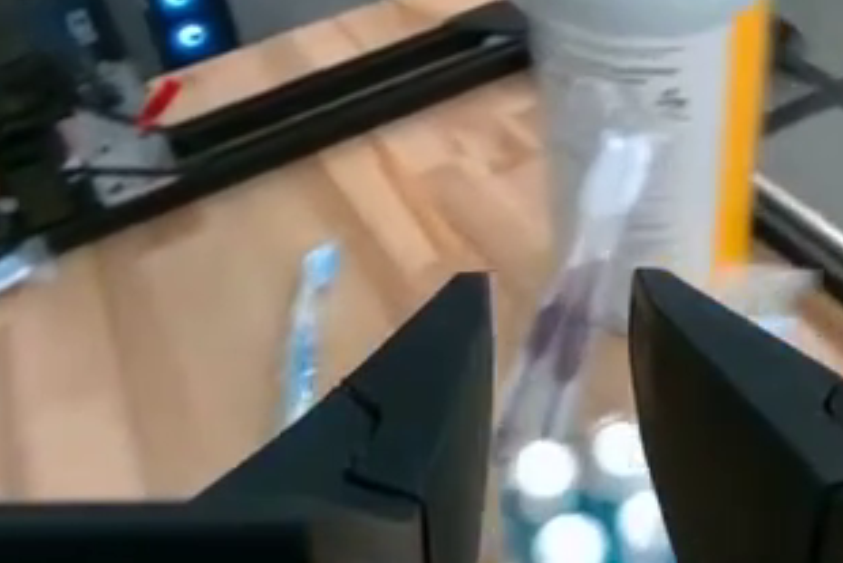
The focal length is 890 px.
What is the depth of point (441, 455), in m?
0.063
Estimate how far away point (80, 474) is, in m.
0.442
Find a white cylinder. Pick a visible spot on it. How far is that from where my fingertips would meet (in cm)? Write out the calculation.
Where the fingertips would meet: at (579, 318), depth: about 10.9 cm
White cylinder: at (572, 545), depth: about 28.4 cm
Ahead = object depth - fingertip depth = 28.4 - 10.9 = 17.5 cm
Right of the fingertips: about 1.5 cm
Down from the fingertips: about 10.3 cm
Distance = sqrt(ahead^2 + right^2 + down^2) = sqrt(17.5^2 + 1.5^2 + 10.3^2) = 20.4 cm
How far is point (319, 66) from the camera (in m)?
0.728
